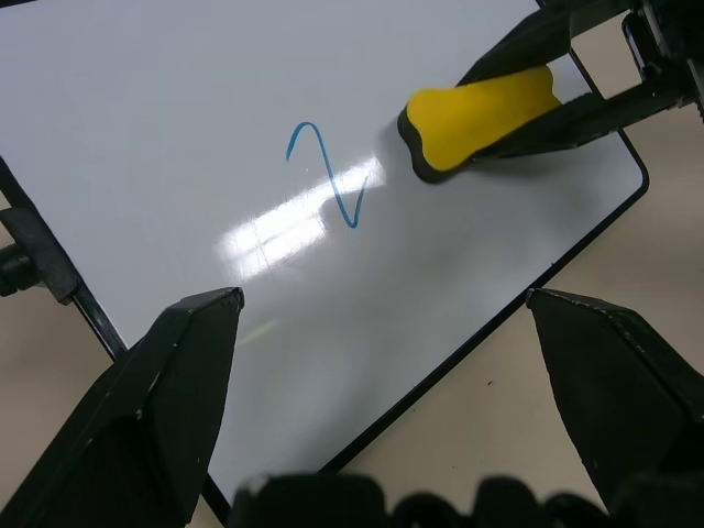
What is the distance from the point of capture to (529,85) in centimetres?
17.9

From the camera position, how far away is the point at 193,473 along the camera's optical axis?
0.236ft

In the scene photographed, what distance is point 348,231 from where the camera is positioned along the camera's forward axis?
0.174 meters

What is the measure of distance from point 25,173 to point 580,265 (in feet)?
0.769

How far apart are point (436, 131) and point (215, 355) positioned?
0.129 metres

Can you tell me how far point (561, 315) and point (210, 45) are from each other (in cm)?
16.0

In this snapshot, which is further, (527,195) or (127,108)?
(527,195)

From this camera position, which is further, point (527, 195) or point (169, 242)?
point (527, 195)

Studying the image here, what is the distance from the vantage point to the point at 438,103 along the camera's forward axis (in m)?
0.174

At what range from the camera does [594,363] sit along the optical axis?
78 millimetres

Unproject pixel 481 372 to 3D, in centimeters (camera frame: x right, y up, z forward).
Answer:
(5.4, -4.4, 18.0)

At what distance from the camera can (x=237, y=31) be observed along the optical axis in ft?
0.574

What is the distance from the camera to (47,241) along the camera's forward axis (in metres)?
0.133

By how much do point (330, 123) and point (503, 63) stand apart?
75 mm

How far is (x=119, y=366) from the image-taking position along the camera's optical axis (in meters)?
0.065

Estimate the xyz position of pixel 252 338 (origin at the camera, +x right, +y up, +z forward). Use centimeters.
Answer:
(-3.4, -2.5, 15.1)

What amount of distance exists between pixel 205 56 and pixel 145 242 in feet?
0.256

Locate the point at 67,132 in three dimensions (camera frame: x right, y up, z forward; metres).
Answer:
(-0.095, 0.045, 0.144)

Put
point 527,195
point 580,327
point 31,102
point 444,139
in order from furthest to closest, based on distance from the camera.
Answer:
1. point 527,195
2. point 444,139
3. point 31,102
4. point 580,327

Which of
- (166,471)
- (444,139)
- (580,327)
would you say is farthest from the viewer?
(444,139)

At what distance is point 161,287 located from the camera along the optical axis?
5.67 inches

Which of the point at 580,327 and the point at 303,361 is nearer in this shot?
the point at 580,327

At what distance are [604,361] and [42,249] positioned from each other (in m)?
0.152
